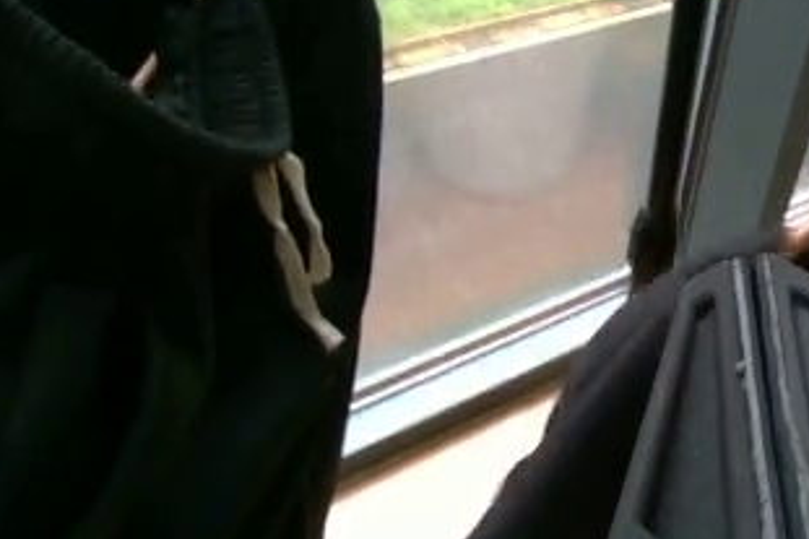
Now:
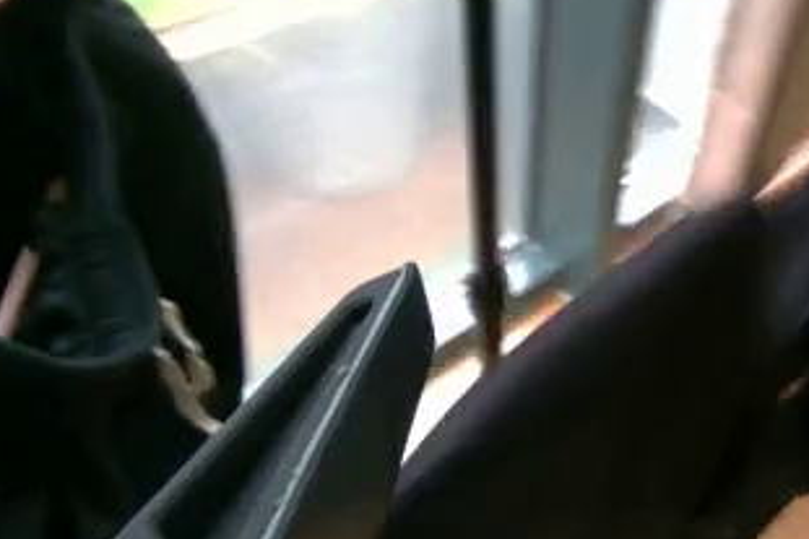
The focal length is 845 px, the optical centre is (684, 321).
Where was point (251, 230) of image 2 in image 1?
[398, 203]
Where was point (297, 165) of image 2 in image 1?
[453, 141]
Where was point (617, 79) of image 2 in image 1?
[789, 88]
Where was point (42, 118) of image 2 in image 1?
out of view
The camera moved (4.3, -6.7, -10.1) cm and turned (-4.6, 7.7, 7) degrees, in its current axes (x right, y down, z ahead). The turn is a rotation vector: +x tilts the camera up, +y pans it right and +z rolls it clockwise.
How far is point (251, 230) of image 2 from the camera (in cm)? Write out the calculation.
Match in image 1: (398, 203)
Lens distortion: small
Without the rotation = (398, 203) rotated by (4.6, -7.7, -7) degrees = (242, 170)
Disparity in y = 170 - 230 = -60 px
Pixels from centre = 170 - 321 = -151 px
Depth = (focal length × move down - pixels from centre × move ahead) / disparity = (845 × (-6.7) - (-151) × (-10.1)) / (-60) = (-5661.5 - 1525.1) / (-60) = -7186.6 / (-60) = 119.8 cm
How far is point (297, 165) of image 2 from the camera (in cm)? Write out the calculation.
Match in image 1: (453, 141)
Lens distortion: small
Without the rotation = (453, 141) rotated by (4.6, -7.7, -7) degrees = (293, 97)
Disparity in y = 97 - 165 = -68 px
Pixels from centre = 97 - 321 = -224 px
Depth = (focal length × move down - pixels from centre × move ahead) / disparity = (845 × (-6.7) - (-224) × (-10.1)) / (-68) = (-5661.5 - 2262.4) / (-68) = -7923.9 / (-68) = 116.5 cm
